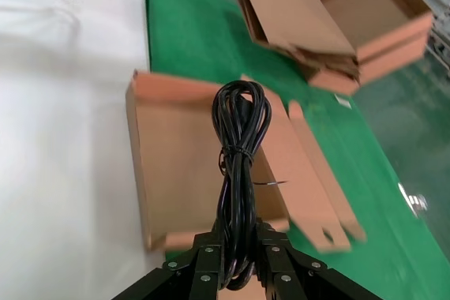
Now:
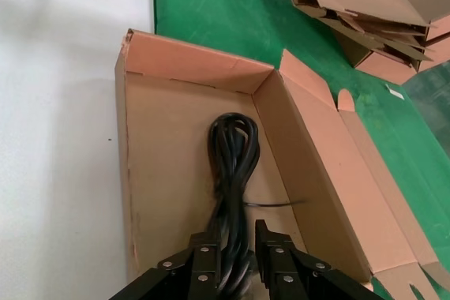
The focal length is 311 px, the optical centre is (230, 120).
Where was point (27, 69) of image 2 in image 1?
[70, 98]
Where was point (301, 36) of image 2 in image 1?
[263, 61]
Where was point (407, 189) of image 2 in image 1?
[340, 174]
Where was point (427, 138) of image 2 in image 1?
[366, 137]
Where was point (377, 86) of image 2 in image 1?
[327, 97]
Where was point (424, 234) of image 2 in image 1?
[348, 204]
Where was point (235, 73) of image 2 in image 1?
[207, 94]
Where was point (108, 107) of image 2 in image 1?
[122, 120]
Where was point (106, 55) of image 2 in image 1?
[118, 85]
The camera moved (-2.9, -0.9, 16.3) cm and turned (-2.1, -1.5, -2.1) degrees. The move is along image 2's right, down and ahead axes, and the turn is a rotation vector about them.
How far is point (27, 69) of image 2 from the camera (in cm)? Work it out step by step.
Same point in image 1: (70, 98)
Lens distortion: small
With the camera's turn undone = (70, 98) rotated by (2.1, 1.5, 2.1) degrees = (81, 81)
Shift in x = 81 - 27 = 54 px
Pixels from centre = 81 - 230 = -149 px
Depth = (focal length × move right - pixels from centre × move ahead) / shift = (311 × (-2.9) - (-149) × 16.3) / 54 = (-901.9 - (-2428.7)) / 54 = 1526.8 / 54 = 28.3 cm
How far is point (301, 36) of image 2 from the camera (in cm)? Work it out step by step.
Same point in image 1: (263, 61)
Lens distortion: small
With the camera's turn undone = (263, 61) rotated by (2.1, 1.5, 2.1) degrees = (274, 50)
Shift in x = 274 - 301 = -27 px
Pixels from centre = 274 - 230 = 44 px
Depth = (focal length × move right - pixels from centre × move ahead) / shift = (311 × (-2.9) - 44 × 16.3) / (-27) = (-901.9 - 717.2) / (-27) = -1619.1 / (-27) = 60.0 cm
